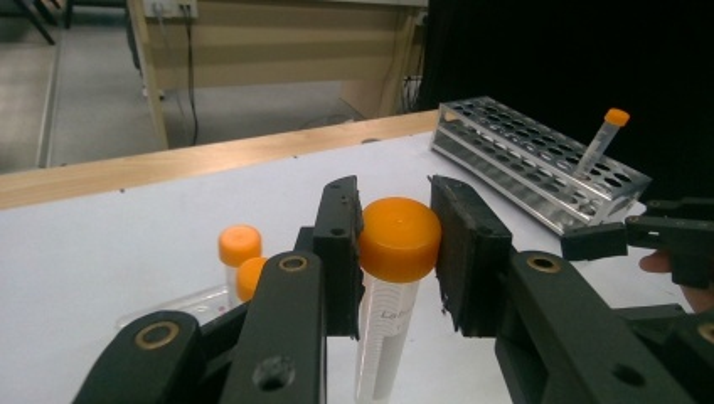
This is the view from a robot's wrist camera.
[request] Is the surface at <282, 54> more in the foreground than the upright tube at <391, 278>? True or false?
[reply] false
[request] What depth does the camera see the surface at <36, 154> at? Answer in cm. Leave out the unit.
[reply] 152.7
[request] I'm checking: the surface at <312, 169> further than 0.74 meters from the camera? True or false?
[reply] false
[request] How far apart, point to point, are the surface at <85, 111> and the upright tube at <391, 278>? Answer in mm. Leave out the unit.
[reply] 2317
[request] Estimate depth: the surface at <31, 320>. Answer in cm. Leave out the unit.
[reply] 25.7
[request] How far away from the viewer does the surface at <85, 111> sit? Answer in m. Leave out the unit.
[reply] 1.869
